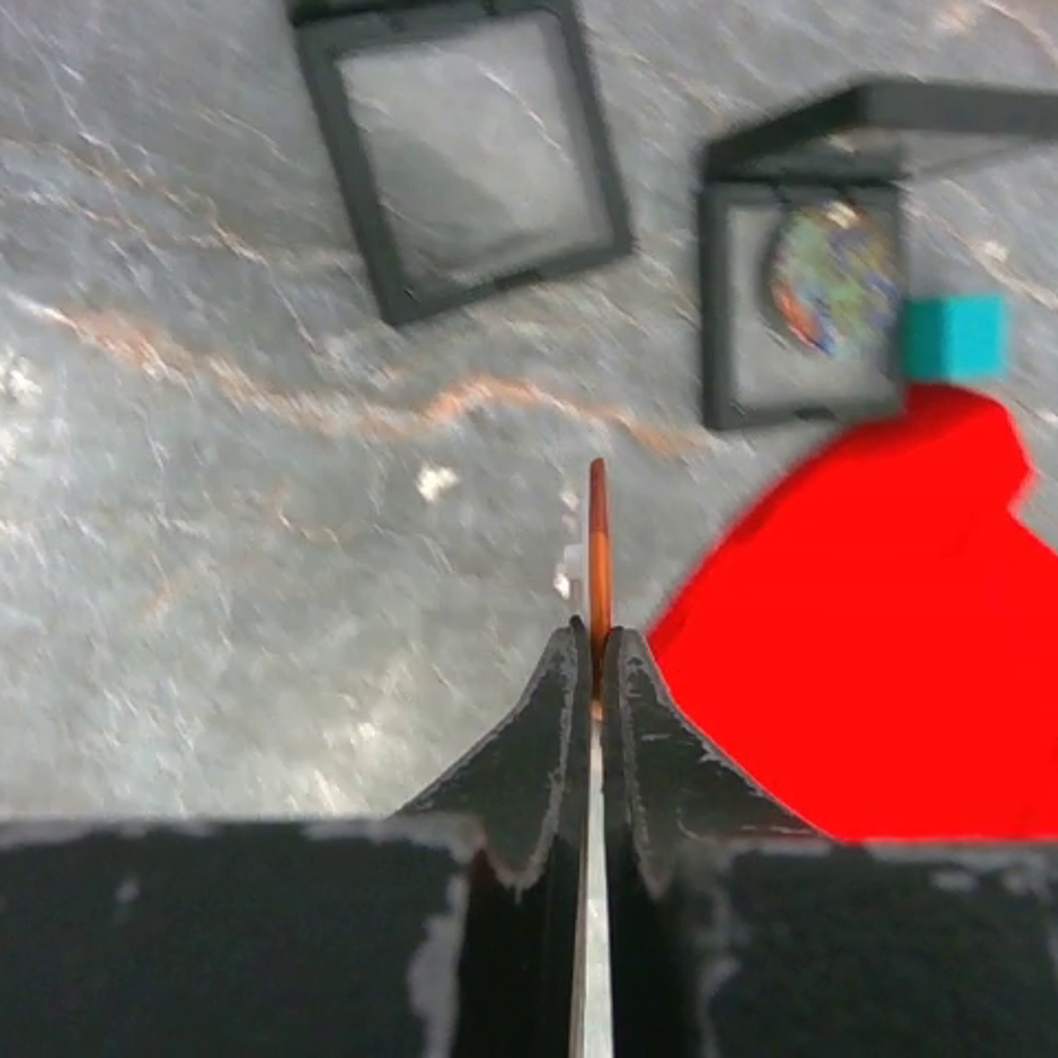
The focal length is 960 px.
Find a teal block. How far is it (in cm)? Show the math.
Location: (951, 325)
Endpoints: (900, 339), (1003, 339)
Apparent size = 1003 - 900 = 103 px
Actual size ≈ 3.1 cm
Depth = focal length * actual size / apparent size = 960 * 3.1 / 103 = 28.9 cm
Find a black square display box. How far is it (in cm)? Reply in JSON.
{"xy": [516, 265], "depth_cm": 24.7}
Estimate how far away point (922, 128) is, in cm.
20.9
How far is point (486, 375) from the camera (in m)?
0.250
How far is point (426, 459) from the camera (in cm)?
24.7
